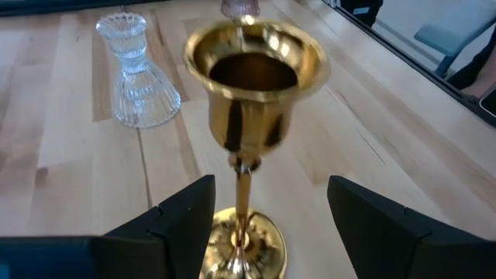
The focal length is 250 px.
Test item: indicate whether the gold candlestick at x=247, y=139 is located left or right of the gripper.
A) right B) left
B)

